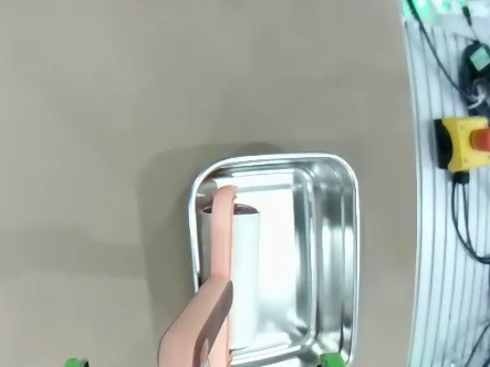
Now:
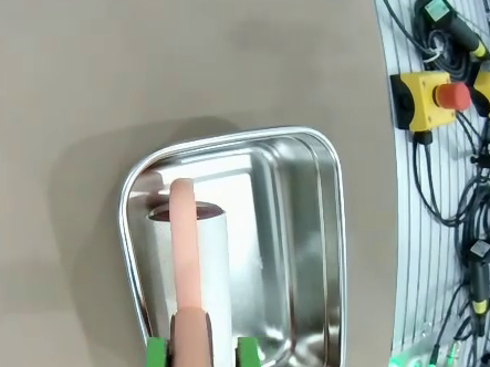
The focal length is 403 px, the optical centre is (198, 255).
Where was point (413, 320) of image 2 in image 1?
[442, 348]
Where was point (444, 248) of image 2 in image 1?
[477, 283]
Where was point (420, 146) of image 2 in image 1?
[459, 185]
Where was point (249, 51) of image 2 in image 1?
[297, 94]
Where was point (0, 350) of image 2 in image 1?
[82, 302]
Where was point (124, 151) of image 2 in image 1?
[196, 163]
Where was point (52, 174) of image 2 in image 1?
[142, 173]
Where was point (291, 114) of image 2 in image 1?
[328, 145]
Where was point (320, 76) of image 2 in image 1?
[355, 117]
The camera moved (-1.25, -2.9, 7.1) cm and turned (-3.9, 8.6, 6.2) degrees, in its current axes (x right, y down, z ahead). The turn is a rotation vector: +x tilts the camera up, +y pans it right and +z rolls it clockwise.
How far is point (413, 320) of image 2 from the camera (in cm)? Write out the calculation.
Same point in image 1: (442, 348)
Lens distortion: too large to triangulate
Depth ≈ 60.4 cm
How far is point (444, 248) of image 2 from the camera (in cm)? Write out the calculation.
Same point in image 1: (477, 283)
Lens distortion: too large to triangulate
Depth ≈ 60.0 cm
